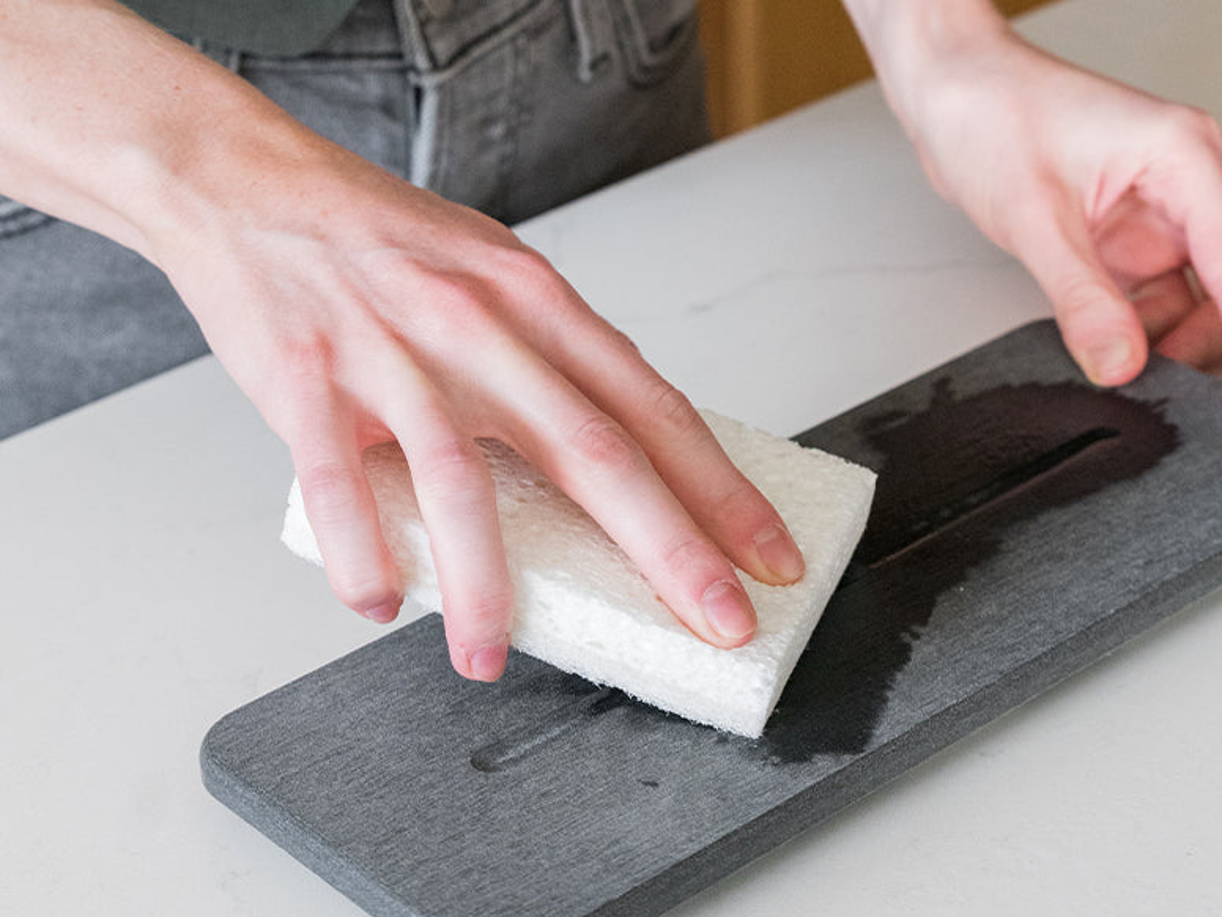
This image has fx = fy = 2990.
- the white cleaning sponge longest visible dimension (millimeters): 110
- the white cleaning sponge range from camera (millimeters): 598
